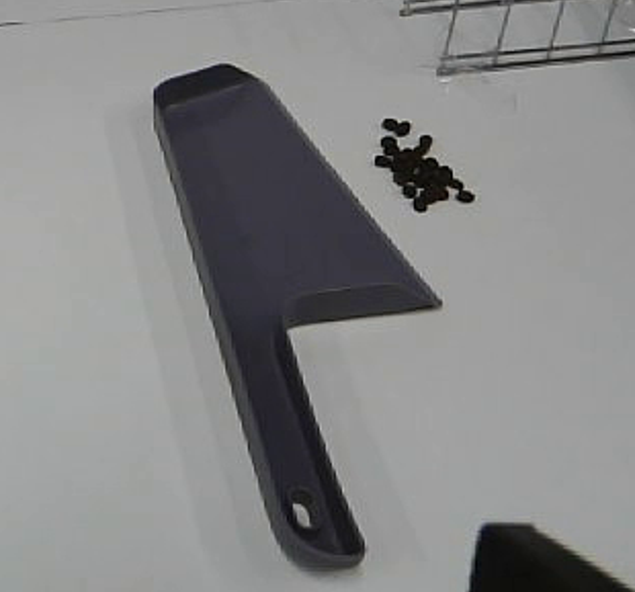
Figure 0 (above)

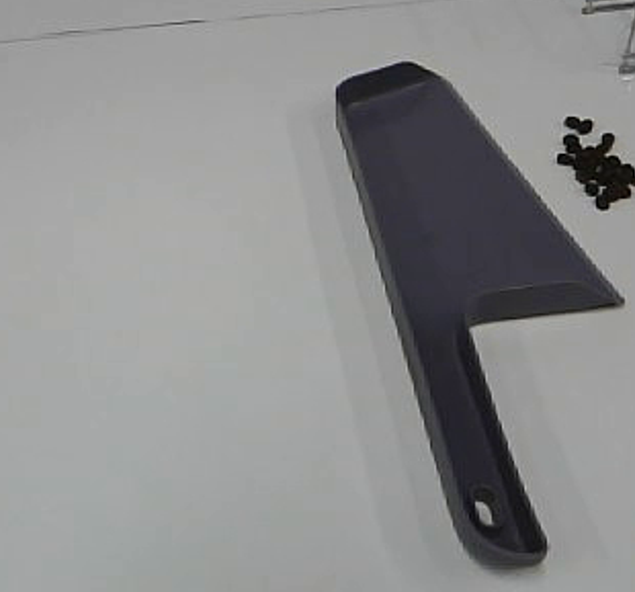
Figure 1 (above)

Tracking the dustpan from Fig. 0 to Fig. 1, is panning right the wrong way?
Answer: no
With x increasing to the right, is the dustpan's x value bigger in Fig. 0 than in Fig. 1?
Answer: no
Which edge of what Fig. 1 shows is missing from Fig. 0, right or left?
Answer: left
